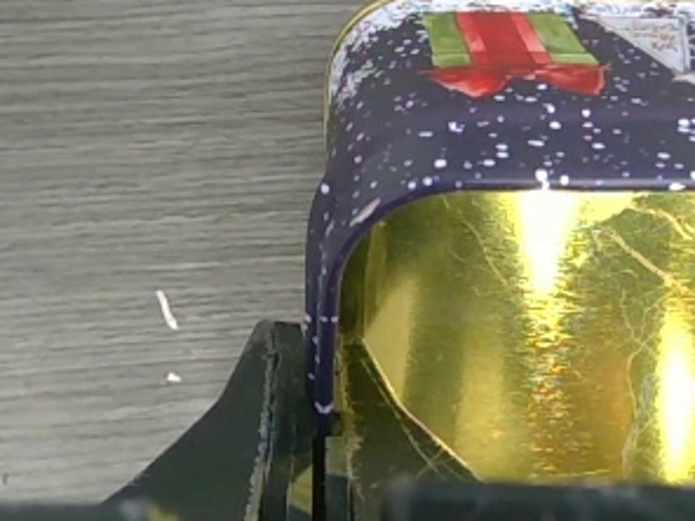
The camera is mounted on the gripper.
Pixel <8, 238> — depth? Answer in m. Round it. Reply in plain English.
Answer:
Pixel <8, 238> sits 0.23 m from the camera.
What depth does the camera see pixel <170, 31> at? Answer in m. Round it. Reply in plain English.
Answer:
From where the picture was taken, pixel <170, 31> is about 0.24 m away.
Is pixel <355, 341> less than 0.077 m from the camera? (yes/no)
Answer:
no
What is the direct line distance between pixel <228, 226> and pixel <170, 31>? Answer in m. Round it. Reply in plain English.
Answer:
The distance separating pixel <228, 226> and pixel <170, 31> is roughly 0.05 m.
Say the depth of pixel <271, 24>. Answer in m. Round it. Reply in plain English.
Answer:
Pixel <271, 24> appears at a camera distance of 0.24 m.
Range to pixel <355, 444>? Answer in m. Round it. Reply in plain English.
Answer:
In this image, the depth of pixel <355, 444> is roughly 0.10 m.
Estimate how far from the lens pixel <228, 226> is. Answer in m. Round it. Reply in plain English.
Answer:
The camera is separated from pixel <228, 226> by 0.24 m.
